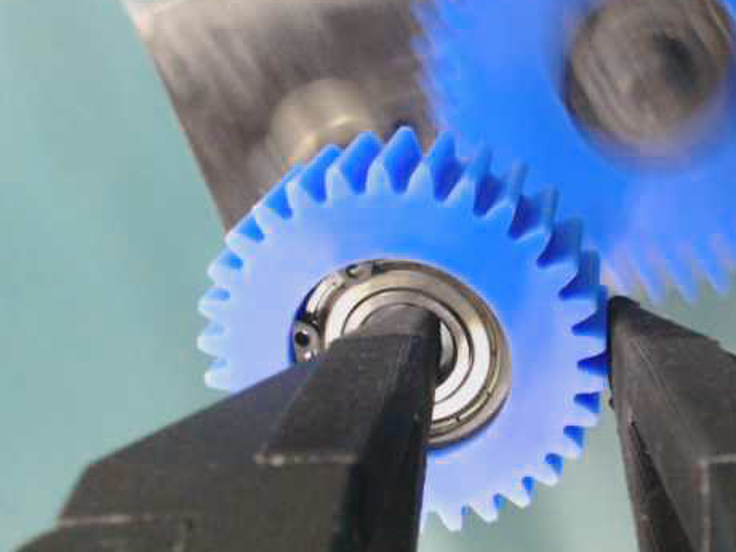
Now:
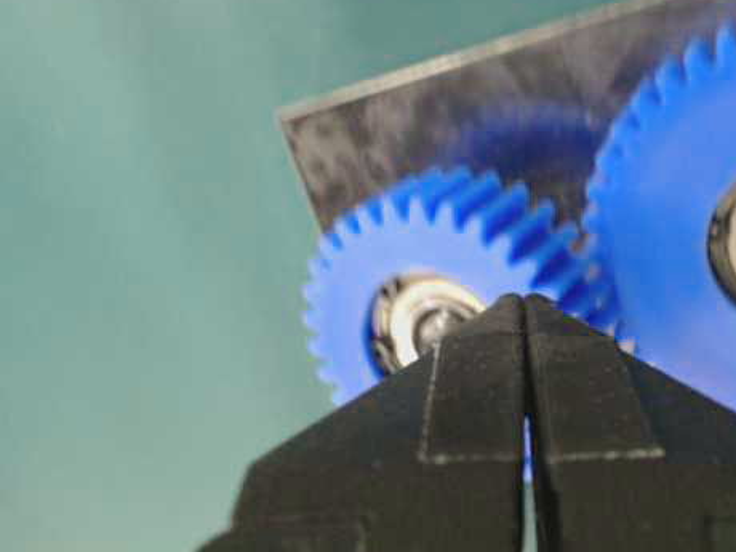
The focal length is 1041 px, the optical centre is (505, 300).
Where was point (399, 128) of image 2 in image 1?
[259, 16]
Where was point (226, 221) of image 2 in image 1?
[97, 143]
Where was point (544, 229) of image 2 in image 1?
moved
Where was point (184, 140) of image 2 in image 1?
[49, 58]
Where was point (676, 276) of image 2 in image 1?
[531, 117]
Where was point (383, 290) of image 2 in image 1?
moved
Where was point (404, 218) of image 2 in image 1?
moved
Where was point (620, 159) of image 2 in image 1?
out of view
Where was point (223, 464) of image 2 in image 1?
[110, 409]
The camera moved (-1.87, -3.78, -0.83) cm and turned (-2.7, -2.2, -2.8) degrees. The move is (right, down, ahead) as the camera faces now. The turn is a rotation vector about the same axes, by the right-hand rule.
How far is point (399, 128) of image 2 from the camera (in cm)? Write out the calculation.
In image 1: (259, 16)
Lens distortion: small
Corrected for the turn = (259, 16) rotated by (2.7, 2.2, 2.8) degrees = (313, -46)
Disparity in y = -46 − 128 = -174 px
Pixels from centre = -46 − 300 = -346 px
Depth = (focal length × move down − pixels from centre × move ahead) / disparity = (1041 × (-3.78) − (-346) × (-0.83)) / (-174) = (-3934.98 − 287.18) / (-174) = -4222.16 / (-174) = 24.3 cm
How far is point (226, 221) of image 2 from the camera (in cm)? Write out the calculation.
In image 1: (97, 143)
Lens distortion: small
Corrected for the turn = (97, 143) rotated by (2.7, 2.2, 2.8) degrees = (148, 76)
Disparity in y = 76 − 221 = -145 px
Pixels from centre = 76 − 300 = -224 px
Depth = (focal length × move down − pixels from centre × move ahead) / disparity = (1041 × (-3.78) − (-224) × (-0.83)) / (-145) = (-3934.98 − 185.92) / (-145) = -4120.9 / (-145) = 28.4 cm
